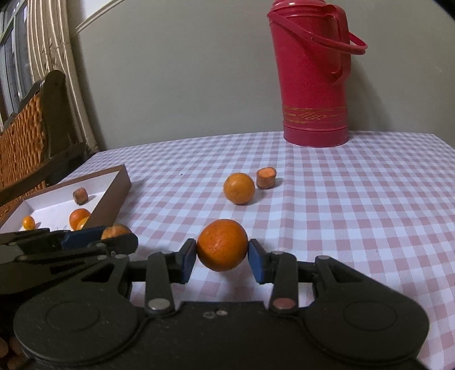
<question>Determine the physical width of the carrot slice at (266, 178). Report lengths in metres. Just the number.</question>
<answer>0.026</answer>
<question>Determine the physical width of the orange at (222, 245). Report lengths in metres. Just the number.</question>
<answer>0.036</answer>
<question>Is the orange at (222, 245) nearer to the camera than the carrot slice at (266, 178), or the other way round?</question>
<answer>orange</answer>
